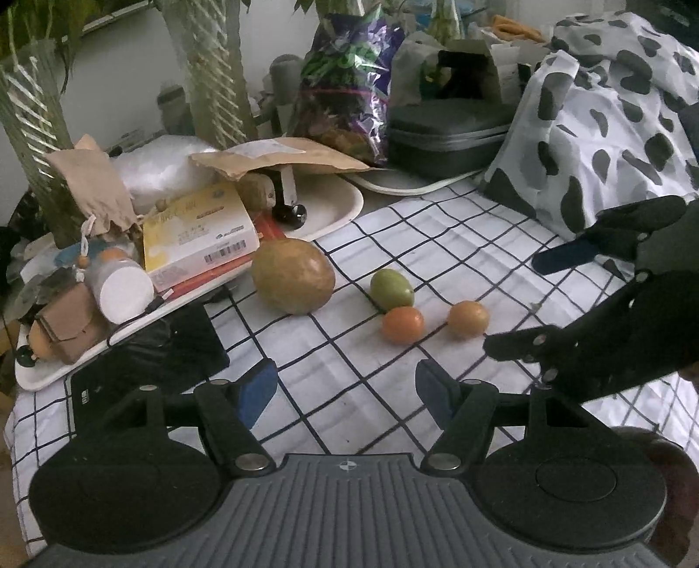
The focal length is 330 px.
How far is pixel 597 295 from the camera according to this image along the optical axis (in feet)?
0.787

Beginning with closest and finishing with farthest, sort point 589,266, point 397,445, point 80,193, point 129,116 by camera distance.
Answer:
point 397,445
point 80,193
point 589,266
point 129,116

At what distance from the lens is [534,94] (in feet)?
0.965

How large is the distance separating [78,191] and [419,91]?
1.673 feet

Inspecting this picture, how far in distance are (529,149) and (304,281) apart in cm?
30.5

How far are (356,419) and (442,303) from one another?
0.115m

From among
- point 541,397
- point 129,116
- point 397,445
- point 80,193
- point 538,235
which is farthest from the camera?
point 129,116

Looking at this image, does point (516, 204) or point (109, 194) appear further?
point (516, 204)

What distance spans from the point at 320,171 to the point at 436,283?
0.583 feet

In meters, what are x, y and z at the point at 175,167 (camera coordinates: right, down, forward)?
(-0.189, -0.135, 0.303)

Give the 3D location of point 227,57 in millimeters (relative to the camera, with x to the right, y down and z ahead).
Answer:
(-138, -270, 287)

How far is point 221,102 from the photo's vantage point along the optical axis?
1.041 ft

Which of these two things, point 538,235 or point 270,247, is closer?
point 270,247

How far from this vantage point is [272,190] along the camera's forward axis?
0.331m

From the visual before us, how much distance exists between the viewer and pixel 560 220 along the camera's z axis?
0.295m

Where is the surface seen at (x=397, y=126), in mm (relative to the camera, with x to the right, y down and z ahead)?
(60, -197, 351)

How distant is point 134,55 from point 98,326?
742mm

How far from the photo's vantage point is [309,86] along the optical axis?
0.333 meters

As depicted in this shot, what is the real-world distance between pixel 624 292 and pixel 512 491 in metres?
0.121

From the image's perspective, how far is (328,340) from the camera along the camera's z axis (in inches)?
9.16

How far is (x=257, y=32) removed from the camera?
2.102 ft

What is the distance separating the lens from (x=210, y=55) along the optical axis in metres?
0.272

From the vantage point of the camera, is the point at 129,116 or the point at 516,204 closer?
the point at 516,204
